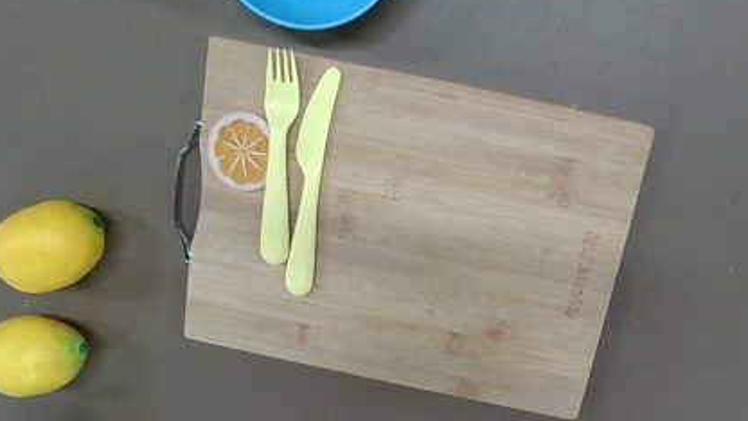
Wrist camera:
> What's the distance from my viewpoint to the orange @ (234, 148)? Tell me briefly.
Its depth is about 52 centimetres.
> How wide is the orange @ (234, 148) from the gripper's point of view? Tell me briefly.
I'd put it at 5 centimetres.
